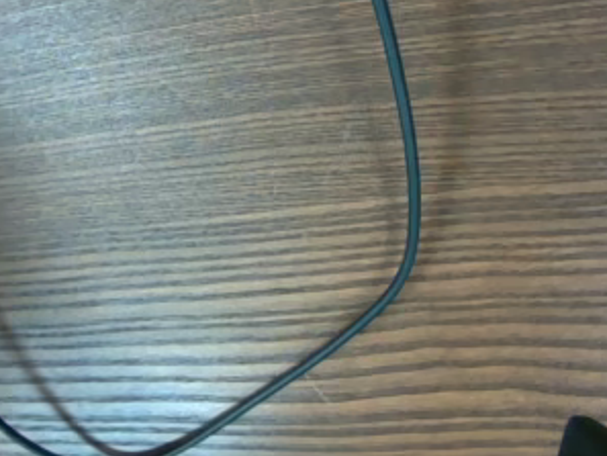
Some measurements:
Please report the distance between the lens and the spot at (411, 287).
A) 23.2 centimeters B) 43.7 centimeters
A)
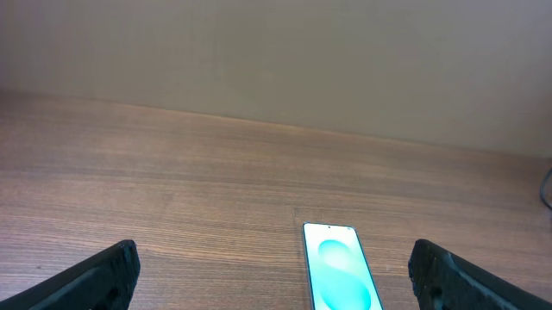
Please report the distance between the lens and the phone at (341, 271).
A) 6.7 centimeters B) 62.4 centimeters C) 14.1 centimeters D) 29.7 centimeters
D)
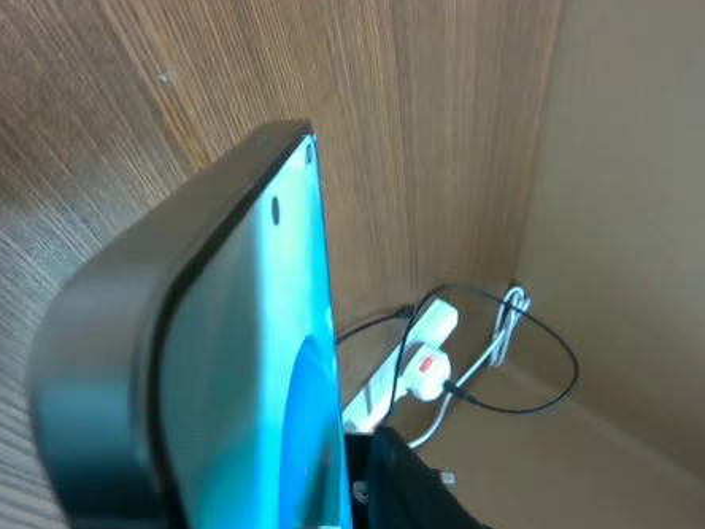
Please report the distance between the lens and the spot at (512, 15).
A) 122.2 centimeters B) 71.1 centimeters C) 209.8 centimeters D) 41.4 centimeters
D)
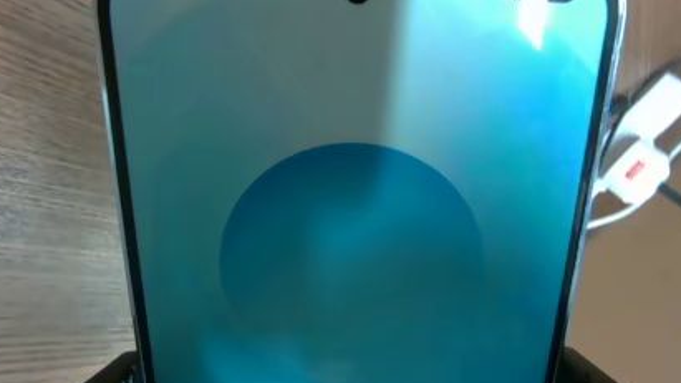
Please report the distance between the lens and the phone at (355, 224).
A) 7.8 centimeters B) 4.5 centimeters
A)
